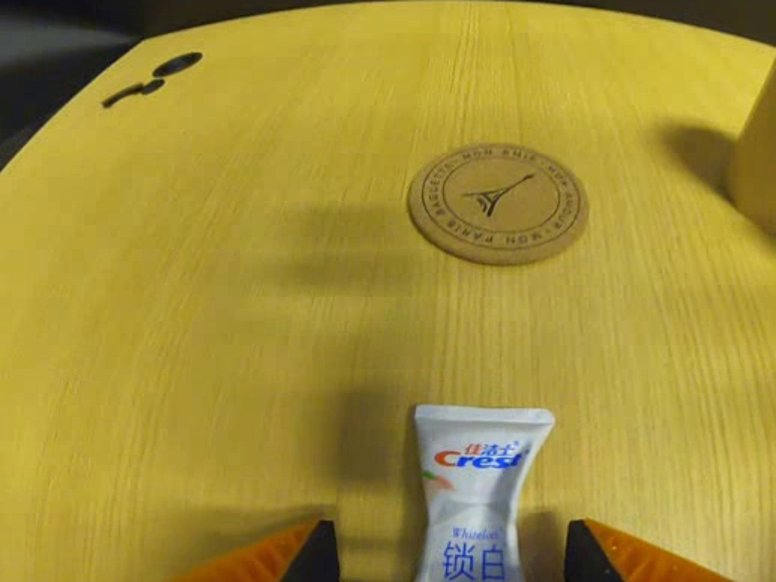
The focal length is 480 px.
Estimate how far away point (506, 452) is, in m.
0.155
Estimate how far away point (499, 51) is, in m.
0.330
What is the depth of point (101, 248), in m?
0.220
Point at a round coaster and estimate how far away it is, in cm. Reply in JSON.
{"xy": [499, 209], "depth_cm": 22.7}
